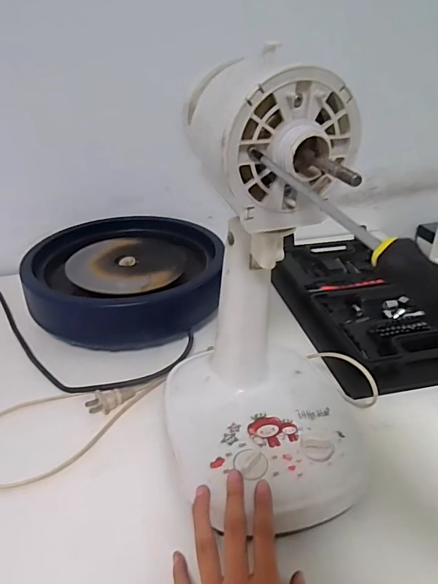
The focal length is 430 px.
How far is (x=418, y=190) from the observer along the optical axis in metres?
0.957

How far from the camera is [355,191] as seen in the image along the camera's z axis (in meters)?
0.823

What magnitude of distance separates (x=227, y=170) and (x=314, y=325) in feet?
1.298

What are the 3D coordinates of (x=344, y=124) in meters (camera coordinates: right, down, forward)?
(0.088, -0.117, 0.301)

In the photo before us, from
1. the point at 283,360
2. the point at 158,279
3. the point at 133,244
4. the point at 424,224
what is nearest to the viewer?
the point at 283,360

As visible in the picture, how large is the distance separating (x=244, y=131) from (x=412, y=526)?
368mm

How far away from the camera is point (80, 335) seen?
58.4 centimetres

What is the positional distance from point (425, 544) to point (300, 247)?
1.673 ft

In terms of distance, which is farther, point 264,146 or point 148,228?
point 148,228

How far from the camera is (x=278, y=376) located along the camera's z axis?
0.479 metres

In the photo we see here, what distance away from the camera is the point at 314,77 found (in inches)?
10.84

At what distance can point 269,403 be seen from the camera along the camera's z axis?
446mm

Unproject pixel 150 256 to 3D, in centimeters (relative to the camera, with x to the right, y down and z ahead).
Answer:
(-11.0, -5.6, 69.1)

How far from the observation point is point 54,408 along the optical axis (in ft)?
1.608

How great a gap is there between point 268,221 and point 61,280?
42.0cm

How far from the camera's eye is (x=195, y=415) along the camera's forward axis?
1.444 feet

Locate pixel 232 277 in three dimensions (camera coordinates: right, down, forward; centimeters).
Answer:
(1.3, -1.4, 41.3)

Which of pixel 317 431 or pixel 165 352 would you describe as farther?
pixel 165 352

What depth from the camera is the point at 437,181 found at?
37.55 inches

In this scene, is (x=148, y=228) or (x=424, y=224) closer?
(x=148, y=228)

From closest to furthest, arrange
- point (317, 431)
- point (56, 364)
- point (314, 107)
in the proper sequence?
point (314, 107) < point (317, 431) < point (56, 364)

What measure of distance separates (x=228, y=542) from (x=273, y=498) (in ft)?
0.191

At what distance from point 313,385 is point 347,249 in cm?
39.1
